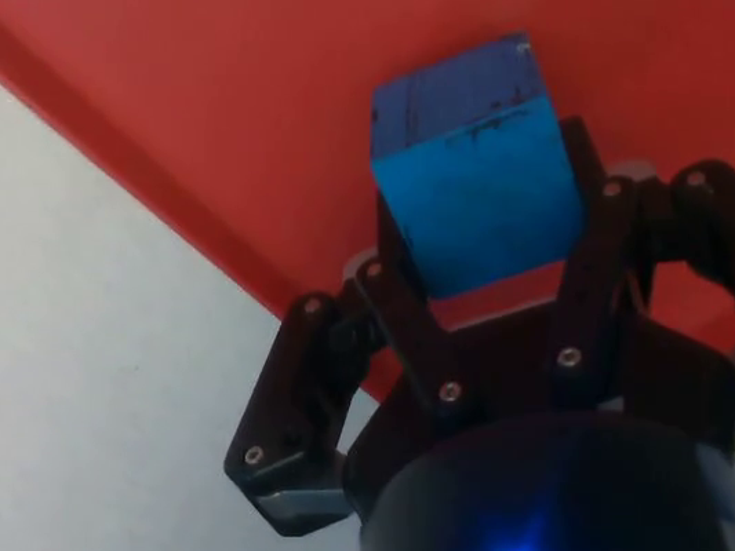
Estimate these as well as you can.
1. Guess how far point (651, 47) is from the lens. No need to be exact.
28 cm
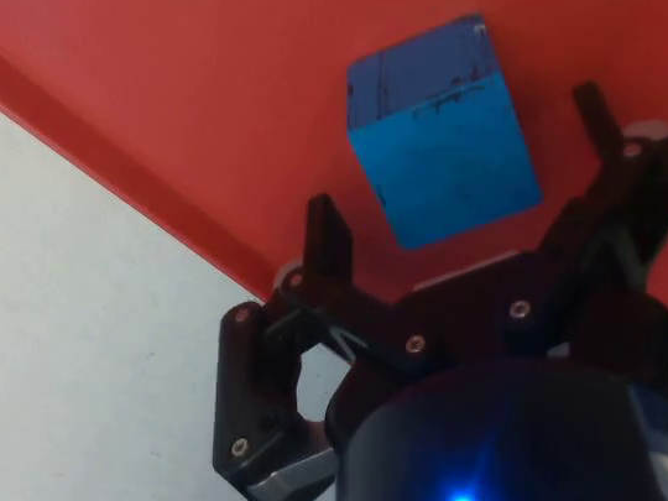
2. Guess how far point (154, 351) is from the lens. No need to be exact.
36 cm
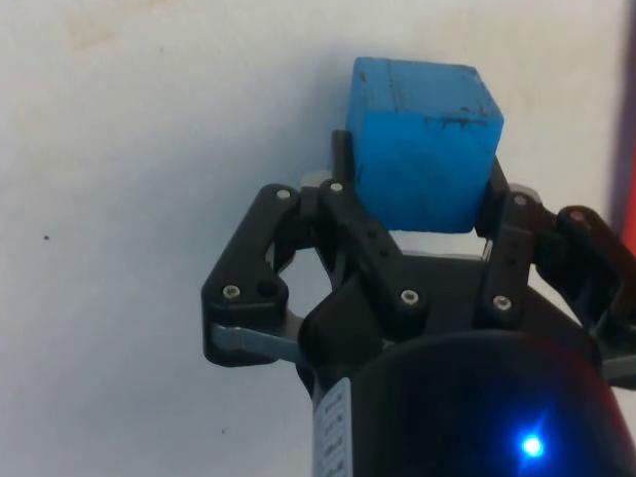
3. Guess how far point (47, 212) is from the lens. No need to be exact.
33 cm
